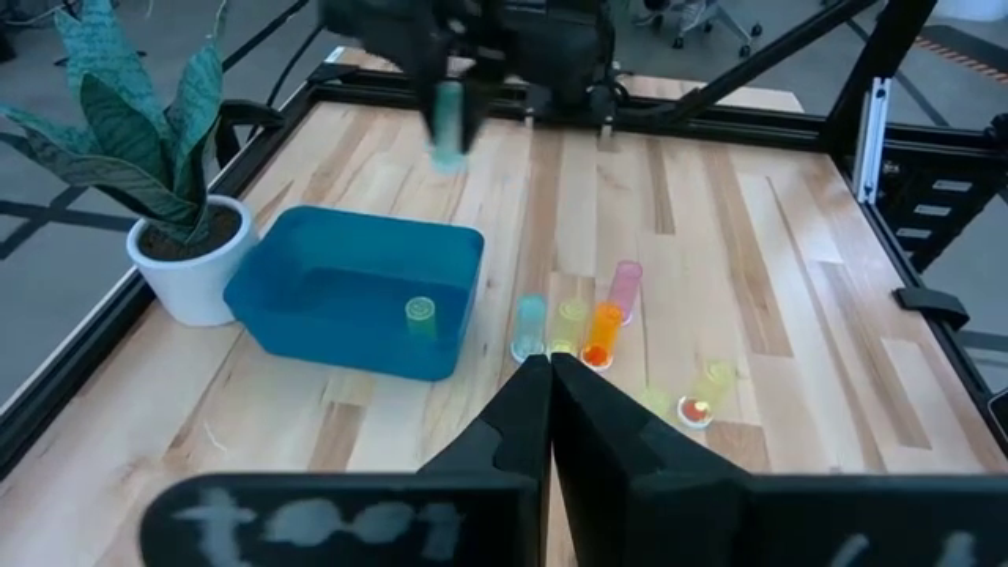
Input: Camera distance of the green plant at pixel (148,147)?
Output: about 35.6 cm
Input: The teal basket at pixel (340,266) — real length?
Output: about 19.3 cm
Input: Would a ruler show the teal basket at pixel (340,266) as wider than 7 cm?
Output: yes
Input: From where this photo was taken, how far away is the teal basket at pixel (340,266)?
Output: about 49.0 cm
